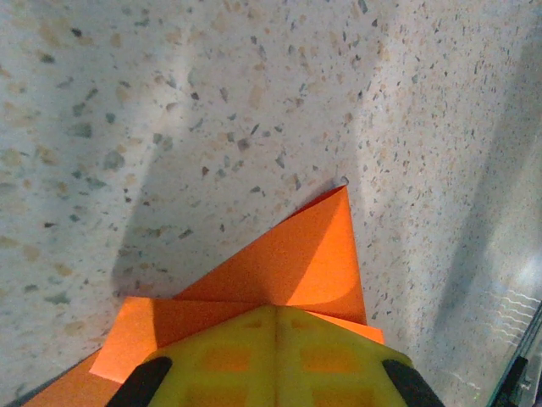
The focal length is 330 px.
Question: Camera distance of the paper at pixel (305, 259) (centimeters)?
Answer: Roughly 9.5 centimeters from the viewpoint.

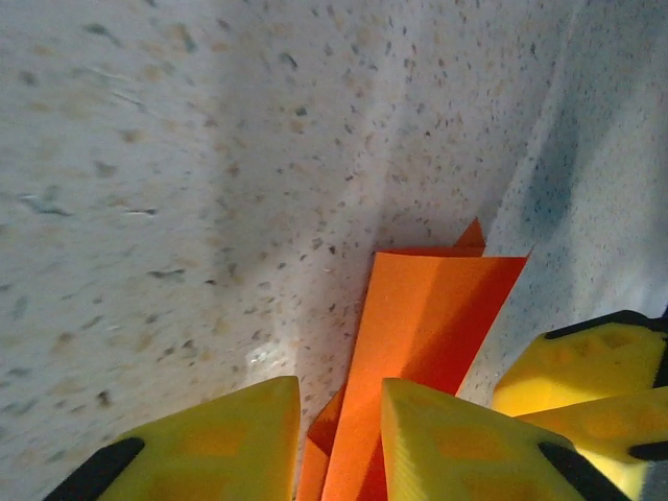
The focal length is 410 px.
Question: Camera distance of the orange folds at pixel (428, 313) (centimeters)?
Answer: Roughly 13.7 centimeters from the viewpoint.

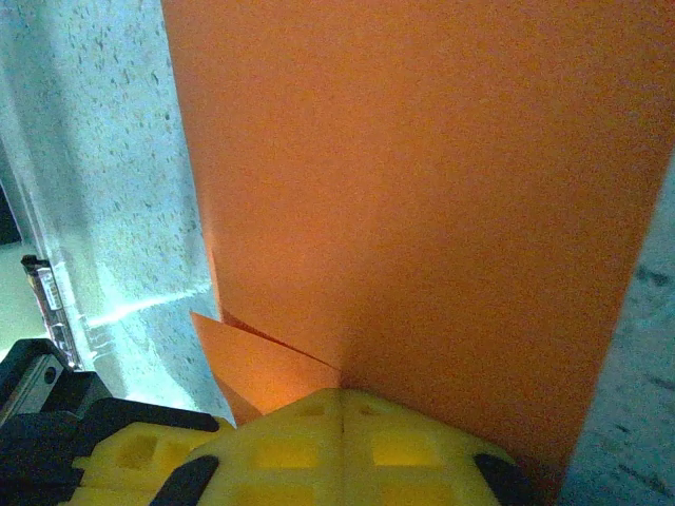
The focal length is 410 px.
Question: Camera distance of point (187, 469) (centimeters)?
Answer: Roughly 6.0 centimeters from the viewpoint.

